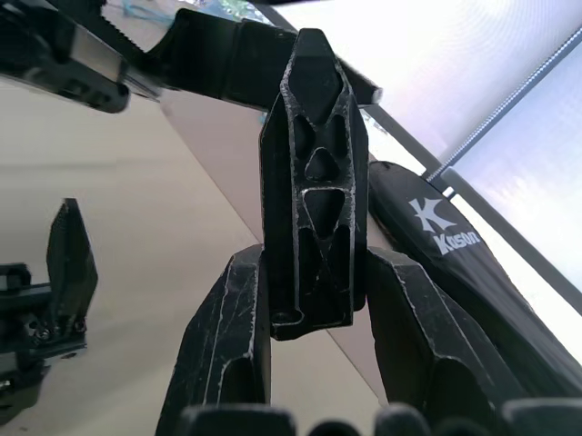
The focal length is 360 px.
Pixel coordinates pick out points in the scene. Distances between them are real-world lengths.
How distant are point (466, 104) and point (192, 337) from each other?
2.731ft

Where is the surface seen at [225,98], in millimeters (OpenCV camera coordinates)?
(-25, -42, 129)

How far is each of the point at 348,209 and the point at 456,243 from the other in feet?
1.616

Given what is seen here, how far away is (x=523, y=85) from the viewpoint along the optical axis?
0.689m

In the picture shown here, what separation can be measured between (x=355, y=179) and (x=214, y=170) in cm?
34.0

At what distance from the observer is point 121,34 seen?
4.18 inches

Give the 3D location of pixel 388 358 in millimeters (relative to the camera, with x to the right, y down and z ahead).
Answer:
(20, 31, 76)

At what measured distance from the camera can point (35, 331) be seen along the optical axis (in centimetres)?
15.5

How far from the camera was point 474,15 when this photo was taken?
0.730m

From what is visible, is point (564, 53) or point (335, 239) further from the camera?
point (564, 53)

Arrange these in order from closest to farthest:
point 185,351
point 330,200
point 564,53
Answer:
1. point 185,351
2. point 330,200
3. point 564,53

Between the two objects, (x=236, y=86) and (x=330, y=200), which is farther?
(x=236, y=86)

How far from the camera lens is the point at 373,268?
0.085m

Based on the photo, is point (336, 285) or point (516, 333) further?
point (516, 333)

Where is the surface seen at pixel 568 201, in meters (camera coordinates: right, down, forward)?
(0.516, -0.027, 0.669)

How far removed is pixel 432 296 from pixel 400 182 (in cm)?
54.9

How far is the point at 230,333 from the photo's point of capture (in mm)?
62

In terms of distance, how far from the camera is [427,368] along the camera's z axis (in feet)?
0.197

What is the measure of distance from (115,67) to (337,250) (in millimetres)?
83

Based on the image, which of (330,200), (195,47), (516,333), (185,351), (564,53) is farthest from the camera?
(564,53)

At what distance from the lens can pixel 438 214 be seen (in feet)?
1.868

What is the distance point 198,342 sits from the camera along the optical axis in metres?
0.062
